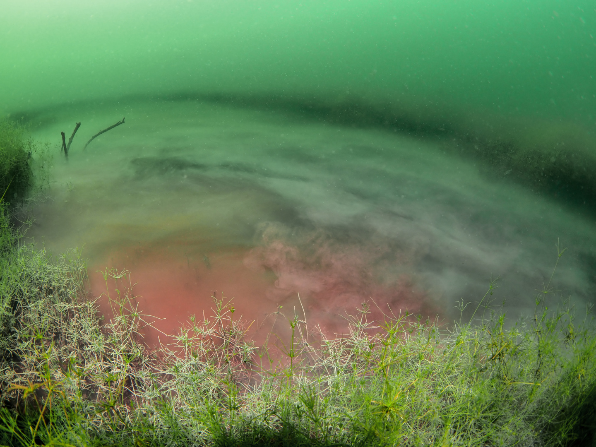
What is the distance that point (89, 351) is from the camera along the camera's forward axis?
1.47 meters

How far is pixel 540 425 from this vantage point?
48.1 inches

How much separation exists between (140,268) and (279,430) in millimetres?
880

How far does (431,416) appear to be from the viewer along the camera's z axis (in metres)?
1.23

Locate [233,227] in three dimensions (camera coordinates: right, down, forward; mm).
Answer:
(-286, 19, 1758)

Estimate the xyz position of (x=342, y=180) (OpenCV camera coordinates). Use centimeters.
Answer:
(20, -20, 183)

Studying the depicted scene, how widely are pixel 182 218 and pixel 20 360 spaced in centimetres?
79

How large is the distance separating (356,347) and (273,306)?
0.37 meters

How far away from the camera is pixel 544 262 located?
1639 millimetres

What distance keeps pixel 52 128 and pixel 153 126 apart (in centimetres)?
48

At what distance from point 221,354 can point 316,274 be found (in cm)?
49

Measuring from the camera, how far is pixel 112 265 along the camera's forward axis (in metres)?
1.67

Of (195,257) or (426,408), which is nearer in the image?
(426,408)

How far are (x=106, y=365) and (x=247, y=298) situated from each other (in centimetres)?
56

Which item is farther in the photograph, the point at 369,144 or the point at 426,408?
the point at 369,144

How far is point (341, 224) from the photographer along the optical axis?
1.76 metres

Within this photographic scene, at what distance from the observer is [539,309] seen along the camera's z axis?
1582 mm

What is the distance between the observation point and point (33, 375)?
4.54ft

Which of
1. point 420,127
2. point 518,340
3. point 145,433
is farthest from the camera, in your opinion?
point 420,127

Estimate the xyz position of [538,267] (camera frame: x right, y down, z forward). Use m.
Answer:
(1.00, 0.18, 1.64)

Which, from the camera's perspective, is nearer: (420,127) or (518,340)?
(518,340)

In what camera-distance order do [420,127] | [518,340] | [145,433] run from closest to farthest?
[145,433], [518,340], [420,127]

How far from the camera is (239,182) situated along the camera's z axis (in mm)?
1842
